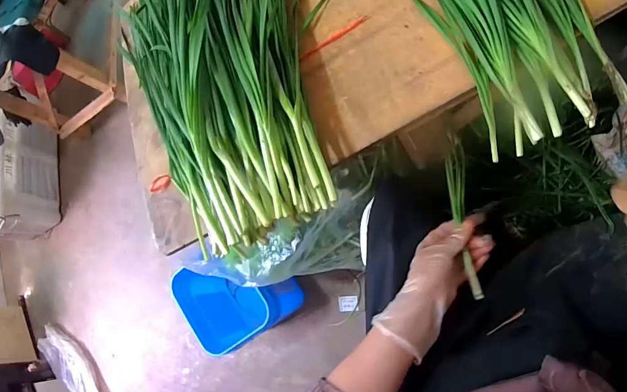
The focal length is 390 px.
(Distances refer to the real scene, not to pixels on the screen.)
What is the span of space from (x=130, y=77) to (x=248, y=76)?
0.280 m

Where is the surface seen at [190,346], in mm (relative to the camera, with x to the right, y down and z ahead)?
(-400, 490, 1129)

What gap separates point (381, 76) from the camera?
375 mm

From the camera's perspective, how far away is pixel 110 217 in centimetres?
131.7

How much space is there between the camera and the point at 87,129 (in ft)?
4.726

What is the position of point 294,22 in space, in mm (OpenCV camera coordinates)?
(-24, -192, 398)

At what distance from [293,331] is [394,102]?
2.574ft

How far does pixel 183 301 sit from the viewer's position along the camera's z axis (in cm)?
90.2

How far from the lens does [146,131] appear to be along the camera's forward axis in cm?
48.8

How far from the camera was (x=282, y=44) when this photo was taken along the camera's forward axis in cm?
38.5

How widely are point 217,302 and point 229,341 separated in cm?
12.8

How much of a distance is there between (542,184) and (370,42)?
1.743ft

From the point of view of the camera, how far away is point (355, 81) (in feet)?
1.266

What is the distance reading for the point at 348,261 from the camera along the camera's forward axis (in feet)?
2.474

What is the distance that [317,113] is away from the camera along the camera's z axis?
40.0 centimetres

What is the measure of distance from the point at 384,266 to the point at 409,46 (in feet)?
0.999

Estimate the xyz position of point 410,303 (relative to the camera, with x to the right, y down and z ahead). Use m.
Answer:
(0.100, 0.117, 0.391)
